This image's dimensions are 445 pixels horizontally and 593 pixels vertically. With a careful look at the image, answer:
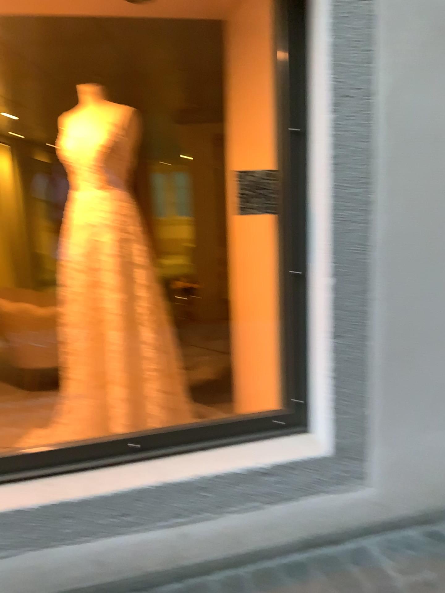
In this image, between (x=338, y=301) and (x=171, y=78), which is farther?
(x=171, y=78)

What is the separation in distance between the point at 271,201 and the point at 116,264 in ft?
2.79

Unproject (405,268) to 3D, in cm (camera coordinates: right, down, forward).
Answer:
(63, -7, 170)

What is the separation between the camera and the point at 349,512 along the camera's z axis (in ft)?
5.88

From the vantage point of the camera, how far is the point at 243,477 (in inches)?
65.4

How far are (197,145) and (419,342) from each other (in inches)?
134

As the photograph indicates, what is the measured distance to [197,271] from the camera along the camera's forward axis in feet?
15.6

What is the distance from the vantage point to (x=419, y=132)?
1630 millimetres

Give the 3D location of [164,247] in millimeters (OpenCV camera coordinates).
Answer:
(-539, -398, 4680)

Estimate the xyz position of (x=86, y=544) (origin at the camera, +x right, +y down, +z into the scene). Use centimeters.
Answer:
(-42, 79, 154)

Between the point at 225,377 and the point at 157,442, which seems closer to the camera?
the point at 157,442

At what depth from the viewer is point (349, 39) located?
59.6 inches

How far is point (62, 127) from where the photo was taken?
221 cm

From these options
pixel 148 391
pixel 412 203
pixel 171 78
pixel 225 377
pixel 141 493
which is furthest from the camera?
pixel 171 78

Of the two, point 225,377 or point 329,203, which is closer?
point 329,203

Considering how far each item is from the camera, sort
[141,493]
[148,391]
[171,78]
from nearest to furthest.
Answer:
1. [141,493]
2. [148,391]
3. [171,78]

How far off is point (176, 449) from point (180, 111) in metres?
3.48

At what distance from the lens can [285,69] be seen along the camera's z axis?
5.33 ft

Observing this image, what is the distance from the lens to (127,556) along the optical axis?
1.58 m

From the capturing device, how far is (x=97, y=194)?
219 centimetres

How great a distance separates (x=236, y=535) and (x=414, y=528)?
682 millimetres

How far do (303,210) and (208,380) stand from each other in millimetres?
2108

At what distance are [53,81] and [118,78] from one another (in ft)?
2.48
